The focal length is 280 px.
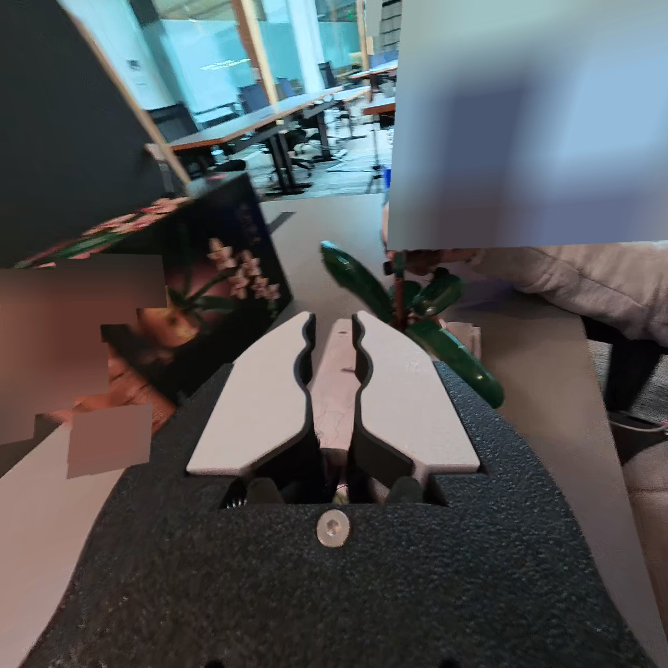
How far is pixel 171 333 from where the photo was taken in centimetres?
27.5

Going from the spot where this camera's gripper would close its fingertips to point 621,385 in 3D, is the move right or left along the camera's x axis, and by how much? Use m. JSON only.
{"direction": "right", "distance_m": 0.443}

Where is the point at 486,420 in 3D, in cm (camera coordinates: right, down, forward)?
(4.0, 2.3, 7.4)

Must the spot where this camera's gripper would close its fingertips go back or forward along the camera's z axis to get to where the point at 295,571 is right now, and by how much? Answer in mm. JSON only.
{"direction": "back", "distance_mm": 100}

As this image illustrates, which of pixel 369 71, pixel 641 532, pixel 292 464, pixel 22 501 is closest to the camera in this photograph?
pixel 292 464

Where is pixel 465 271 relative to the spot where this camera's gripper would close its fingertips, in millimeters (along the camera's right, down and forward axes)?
(198, -85, 278)

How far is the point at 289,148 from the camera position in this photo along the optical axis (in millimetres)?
3408

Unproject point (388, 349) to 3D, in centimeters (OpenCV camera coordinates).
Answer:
(1.9, 0.6, 10.0)

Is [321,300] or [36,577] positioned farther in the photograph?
[321,300]

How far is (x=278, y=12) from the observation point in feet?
15.534

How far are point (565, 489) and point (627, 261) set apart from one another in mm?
240

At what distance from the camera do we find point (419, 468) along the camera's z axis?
0.063 m

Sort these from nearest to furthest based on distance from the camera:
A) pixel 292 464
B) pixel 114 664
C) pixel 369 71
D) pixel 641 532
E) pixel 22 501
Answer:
pixel 114 664 < pixel 292 464 < pixel 641 532 < pixel 22 501 < pixel 369 71

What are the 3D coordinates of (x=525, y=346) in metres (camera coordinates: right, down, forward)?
(0.207, 0.014, 0.304)

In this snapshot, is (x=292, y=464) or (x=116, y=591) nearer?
(x=116, y=591)

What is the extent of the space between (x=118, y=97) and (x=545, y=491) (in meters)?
0.505

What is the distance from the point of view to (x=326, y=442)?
268 millimetres

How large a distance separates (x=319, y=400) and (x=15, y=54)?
1.429 feet

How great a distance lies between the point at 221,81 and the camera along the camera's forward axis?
15.050ft

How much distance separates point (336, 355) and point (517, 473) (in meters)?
0.290

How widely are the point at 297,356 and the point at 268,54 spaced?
21.808 feet

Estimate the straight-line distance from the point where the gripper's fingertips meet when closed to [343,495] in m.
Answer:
0.161

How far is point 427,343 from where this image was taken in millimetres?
221

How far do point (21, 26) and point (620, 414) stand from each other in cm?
79.2

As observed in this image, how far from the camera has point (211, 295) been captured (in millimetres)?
310

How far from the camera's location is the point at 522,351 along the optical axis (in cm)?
29.9
